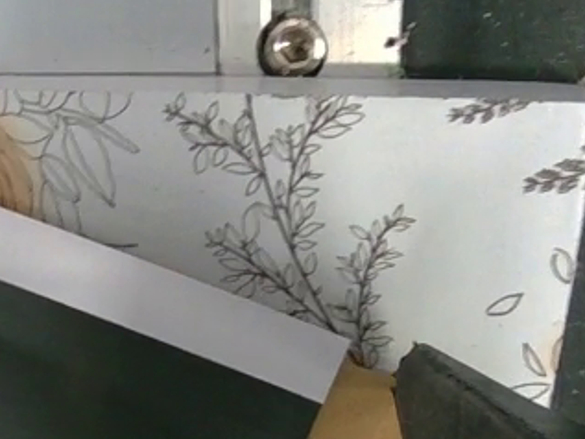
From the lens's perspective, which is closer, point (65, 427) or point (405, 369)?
point (405, 369)

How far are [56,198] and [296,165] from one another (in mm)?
49

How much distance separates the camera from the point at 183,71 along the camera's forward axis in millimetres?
161

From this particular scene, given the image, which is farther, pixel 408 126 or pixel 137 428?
pixel 137 428

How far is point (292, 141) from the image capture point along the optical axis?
0.148 metres

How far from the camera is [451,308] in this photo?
0.156 m

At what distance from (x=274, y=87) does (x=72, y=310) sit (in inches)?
2.43

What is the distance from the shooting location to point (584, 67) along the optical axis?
0.496 feet

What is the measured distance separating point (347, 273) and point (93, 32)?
0.231ft

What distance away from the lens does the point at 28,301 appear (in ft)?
0.535

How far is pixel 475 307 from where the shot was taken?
155mm

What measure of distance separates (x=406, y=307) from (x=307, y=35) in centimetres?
5.5

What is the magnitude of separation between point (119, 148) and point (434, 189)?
0.194 feet

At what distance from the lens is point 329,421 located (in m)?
0.164

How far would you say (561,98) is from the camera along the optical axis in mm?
143

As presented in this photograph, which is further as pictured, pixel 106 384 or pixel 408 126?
pixel 106 384

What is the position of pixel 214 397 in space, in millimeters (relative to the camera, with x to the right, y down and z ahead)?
(-17, 38, 166)

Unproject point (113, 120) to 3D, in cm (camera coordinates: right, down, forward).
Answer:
(-3.4, -1.9, 15.0)

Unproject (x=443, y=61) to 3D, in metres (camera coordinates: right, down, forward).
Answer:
(0.027, -0.029, 0.156)

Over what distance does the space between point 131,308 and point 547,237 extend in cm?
8.1

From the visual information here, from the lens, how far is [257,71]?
0.160m
